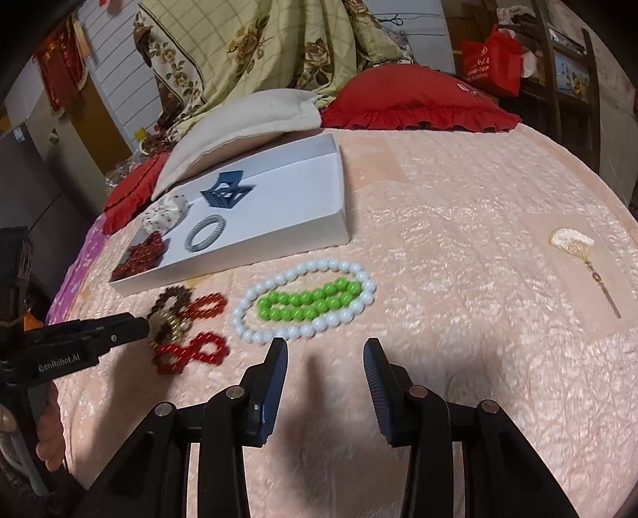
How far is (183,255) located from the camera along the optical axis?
273mm

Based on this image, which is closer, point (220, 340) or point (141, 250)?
point (220, 340)

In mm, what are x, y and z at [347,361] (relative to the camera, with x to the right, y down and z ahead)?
(16, 48, 145)

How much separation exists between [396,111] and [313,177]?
8.57 inches

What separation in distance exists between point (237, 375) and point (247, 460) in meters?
0.061

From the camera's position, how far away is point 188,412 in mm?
69

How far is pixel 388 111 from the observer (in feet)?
1.124

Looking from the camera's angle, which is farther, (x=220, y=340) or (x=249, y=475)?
(x=220, y=340)

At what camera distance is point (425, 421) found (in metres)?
0.061

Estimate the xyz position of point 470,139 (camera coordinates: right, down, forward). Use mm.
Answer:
(225, -217, 274)

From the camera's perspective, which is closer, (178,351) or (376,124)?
(178,351)

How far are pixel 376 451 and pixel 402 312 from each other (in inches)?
3.47

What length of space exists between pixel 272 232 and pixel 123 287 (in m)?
0.244

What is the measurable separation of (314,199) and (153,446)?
25.9 centimetres

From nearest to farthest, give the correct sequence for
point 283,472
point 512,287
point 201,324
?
point 283,472 < point 512,287 < point 201,324

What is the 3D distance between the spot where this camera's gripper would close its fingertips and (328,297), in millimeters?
52

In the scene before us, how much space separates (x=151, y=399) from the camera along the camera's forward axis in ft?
0.531

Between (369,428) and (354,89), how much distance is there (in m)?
0.548

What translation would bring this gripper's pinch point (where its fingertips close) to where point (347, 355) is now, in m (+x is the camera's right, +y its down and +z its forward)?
(0.015, 0.008, 0.018)

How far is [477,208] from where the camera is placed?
188 mm

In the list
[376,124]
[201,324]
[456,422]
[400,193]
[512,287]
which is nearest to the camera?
[456,422]

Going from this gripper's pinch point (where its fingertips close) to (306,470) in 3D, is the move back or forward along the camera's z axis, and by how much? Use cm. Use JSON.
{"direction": "back", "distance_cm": 2.0}

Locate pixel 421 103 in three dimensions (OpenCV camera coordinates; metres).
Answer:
(0.170, -0.306, 0.309)

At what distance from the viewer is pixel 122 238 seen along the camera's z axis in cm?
43.3

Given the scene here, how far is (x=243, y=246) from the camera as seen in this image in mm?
204

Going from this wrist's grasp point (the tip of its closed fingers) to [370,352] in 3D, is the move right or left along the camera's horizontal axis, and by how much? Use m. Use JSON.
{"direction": "right", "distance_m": 0.021}

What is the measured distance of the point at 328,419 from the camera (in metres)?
0.126
